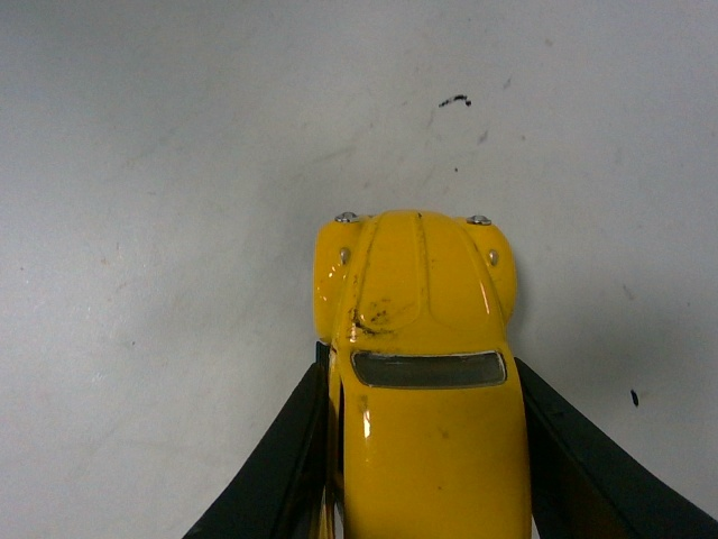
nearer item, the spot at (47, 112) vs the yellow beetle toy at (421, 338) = The yellow beetle toy at (421, 338)
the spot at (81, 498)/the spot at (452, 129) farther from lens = The spot at (452, 129)
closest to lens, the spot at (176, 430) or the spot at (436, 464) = The spot at (436, 464)
